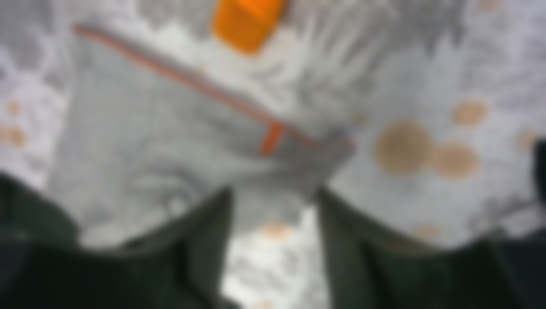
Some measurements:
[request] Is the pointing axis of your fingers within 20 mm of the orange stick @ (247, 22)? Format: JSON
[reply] {"result": false}
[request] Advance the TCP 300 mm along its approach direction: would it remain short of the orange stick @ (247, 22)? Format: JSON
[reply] {"result": false}
